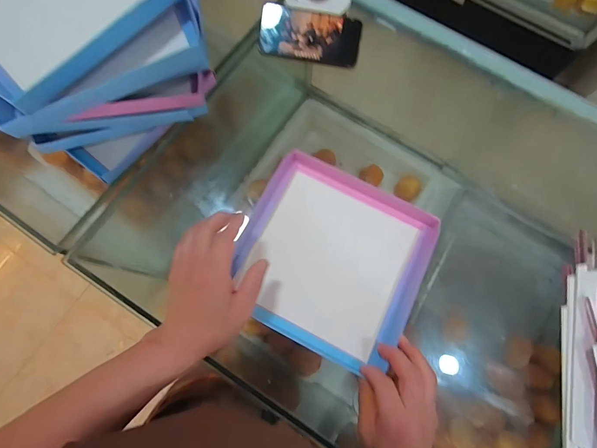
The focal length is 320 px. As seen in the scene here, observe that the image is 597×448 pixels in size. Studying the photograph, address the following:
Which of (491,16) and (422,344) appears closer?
(422,344)

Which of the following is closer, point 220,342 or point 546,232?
point 220,342

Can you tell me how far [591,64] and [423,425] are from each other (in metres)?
1.892

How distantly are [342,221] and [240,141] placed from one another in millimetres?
460

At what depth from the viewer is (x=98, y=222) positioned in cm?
46.0

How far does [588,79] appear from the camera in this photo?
1.465 meters

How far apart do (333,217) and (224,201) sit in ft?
1.454

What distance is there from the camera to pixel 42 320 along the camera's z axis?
1332 mm

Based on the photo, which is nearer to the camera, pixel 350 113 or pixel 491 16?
pixel 350 113

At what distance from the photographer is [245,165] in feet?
2.714

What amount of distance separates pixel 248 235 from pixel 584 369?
0.438 meters

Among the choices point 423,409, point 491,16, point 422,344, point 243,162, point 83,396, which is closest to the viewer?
point 83,396

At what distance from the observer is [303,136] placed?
859 millimetres

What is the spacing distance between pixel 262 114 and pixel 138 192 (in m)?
0.347

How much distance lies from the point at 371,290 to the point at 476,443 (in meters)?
0.480

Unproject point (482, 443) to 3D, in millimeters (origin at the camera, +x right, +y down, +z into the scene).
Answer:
(366, 436, 635)

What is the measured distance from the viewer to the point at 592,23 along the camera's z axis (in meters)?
1.298

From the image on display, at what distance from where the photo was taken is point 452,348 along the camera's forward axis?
730 millimetres

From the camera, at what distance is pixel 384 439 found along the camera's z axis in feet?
1.100

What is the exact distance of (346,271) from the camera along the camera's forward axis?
0.428 metres

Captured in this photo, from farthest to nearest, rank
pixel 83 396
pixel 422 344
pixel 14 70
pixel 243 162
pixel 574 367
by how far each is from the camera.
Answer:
pixel 243 162 → pixel 422 344 → pixel 14 70 → pixel 574 367 → pixel 83 396

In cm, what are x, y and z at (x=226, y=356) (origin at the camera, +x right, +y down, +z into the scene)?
(-13.6, 25.1, 61.3)

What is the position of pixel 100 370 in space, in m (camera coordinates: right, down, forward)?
(-0.190, 0.142, 0.312)
